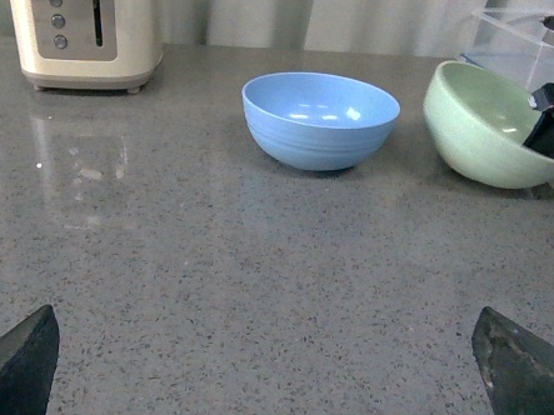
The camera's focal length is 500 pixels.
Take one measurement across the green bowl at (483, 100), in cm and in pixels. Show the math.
True span ≈ 13.2 cm
Edges: (439, 65), (532, 186)
Span in the image = √((532 − 439)² + (186 − 65)²) = 153 px
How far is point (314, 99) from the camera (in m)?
0.491
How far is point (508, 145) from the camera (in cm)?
37.8
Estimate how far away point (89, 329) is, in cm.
26.9
